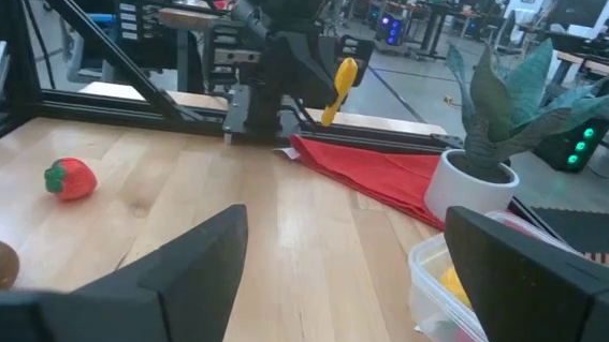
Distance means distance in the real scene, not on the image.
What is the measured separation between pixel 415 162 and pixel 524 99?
7.60 inches

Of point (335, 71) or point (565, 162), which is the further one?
point (565, 162)

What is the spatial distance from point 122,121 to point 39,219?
23.7cm

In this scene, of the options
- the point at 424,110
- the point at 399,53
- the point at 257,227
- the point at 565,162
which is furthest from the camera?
the point at 399,53

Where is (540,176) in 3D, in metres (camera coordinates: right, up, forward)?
(1.827, -0.041, 2.651)

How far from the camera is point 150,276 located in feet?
0.210

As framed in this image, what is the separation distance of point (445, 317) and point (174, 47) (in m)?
1.880

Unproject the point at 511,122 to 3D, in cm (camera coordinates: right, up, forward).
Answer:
(23.5, 5.5, 38.9)

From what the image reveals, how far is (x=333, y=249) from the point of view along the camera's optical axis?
38.4 centimetres

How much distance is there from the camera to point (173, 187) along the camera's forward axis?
0.435 meters

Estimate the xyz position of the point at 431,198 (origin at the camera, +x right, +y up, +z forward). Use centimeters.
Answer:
(17.2, -3.8, 47.0)

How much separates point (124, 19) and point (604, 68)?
3505 millimetres

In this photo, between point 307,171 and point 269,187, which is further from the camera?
point 307,171

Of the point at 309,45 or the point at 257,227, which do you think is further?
the point at 257,227

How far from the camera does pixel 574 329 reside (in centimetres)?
6.0

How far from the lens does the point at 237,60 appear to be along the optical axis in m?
0.324

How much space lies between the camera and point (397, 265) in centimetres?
37.7

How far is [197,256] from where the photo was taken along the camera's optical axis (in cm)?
7.5

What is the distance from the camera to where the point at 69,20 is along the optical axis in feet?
1.549

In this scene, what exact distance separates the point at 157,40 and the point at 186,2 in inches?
9.60

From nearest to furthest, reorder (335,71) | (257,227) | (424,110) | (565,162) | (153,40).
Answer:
(335,71), (257,227), (153,40), (565,162), (424,110)

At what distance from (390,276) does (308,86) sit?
0.692ft

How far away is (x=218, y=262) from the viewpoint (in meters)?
0.087
